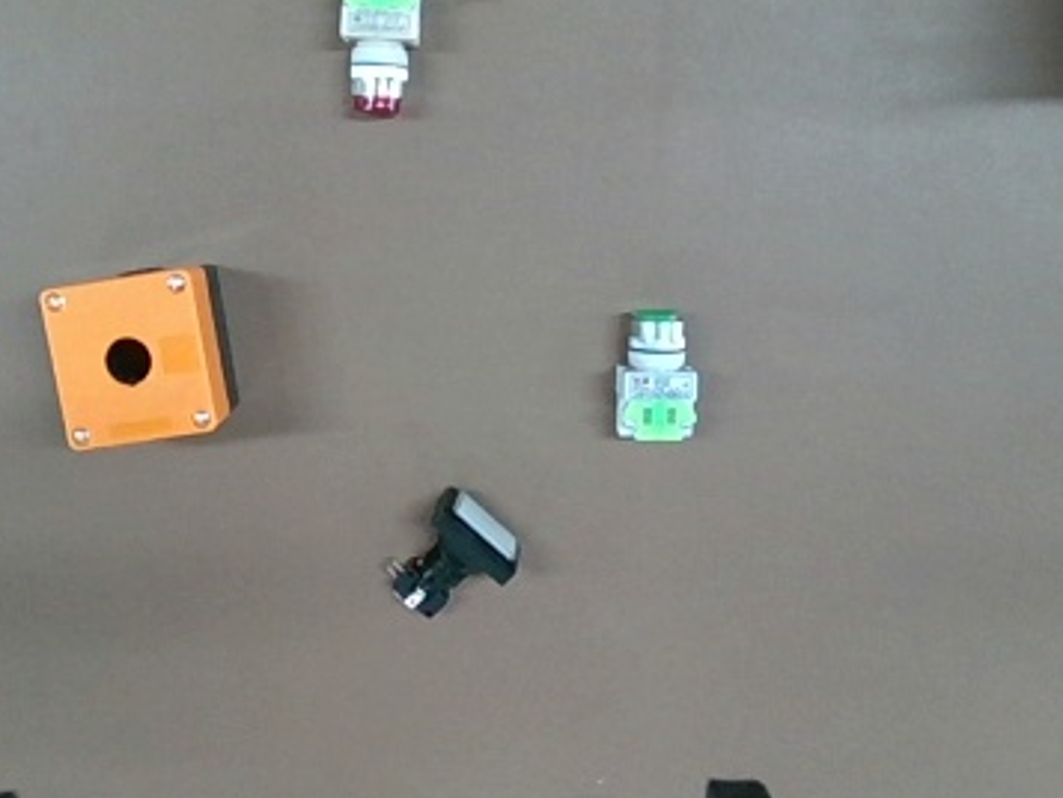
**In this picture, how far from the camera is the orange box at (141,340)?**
53.1 cm

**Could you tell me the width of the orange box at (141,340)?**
7.9 cm

